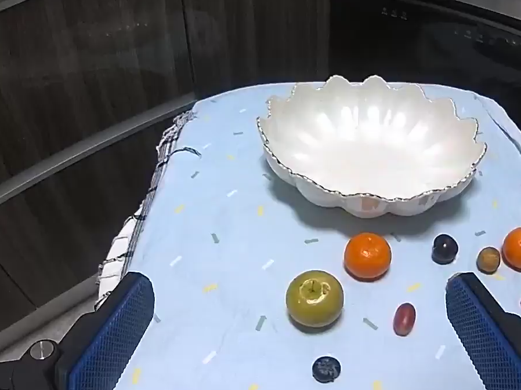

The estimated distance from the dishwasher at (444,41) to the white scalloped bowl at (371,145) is fifteen inches.
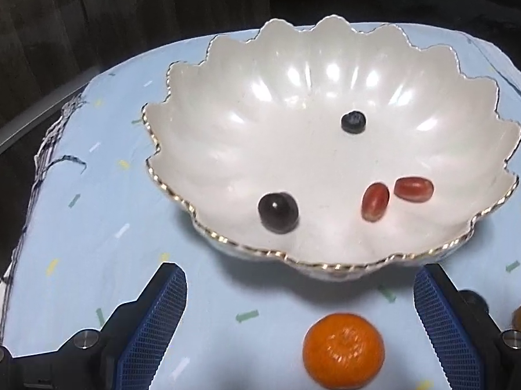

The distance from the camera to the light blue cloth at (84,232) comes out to ten inches.
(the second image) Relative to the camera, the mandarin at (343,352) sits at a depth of six inches.
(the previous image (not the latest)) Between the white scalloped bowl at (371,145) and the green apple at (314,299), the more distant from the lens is the white scalloped bowl.
